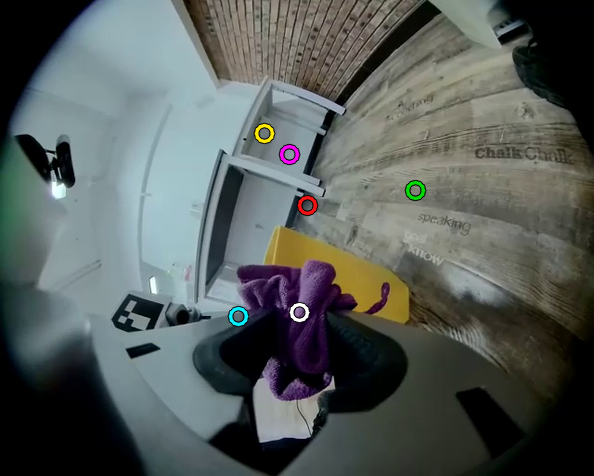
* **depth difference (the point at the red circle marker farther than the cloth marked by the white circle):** 121.1 cm
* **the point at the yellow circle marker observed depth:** 132.8 cm
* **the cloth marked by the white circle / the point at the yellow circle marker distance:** 179.6 cm
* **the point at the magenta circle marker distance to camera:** 147.7 cm
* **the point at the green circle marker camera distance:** 28.5 cm
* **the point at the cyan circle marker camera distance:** 7.5 cm
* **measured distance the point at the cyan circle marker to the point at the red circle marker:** 128.2 cm
